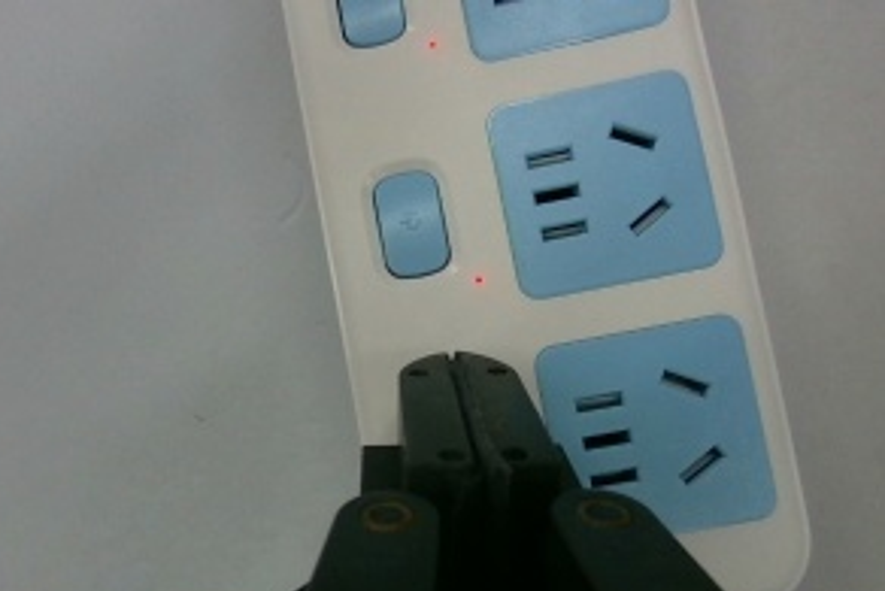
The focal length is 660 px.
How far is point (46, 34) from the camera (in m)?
0.15
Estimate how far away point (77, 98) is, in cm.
15.1
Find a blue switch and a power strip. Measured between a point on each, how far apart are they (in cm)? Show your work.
Blue switch: at (407, 192), depth: about 11.4 cm
Power strip: at (531, 213), depth: about 11.2 cm
Offset in the image plane: about 2.2 cm
Depth offset = 11.4 - 11.2 = 0.2 cm
Total distance = sqrt(offset in the image plane^2 + depth offset^2) = sqrt(2.2^2 + 0.2^2) = 2.2 cm
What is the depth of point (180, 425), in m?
0.14
